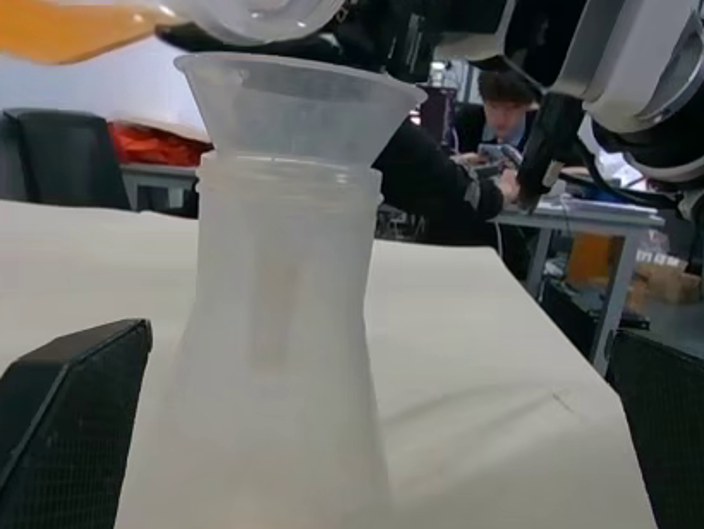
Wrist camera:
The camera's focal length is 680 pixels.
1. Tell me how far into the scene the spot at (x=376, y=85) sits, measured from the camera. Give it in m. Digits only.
0.134
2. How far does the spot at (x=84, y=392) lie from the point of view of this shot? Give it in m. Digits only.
0.072
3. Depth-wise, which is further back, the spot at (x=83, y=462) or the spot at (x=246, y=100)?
spot at (x=246, y=100)
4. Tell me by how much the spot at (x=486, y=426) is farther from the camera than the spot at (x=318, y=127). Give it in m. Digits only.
0.232
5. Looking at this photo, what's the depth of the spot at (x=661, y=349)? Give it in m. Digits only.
0.088
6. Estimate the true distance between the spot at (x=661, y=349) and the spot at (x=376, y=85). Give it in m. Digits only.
0.074
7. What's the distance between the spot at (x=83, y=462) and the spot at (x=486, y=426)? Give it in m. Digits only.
0.321
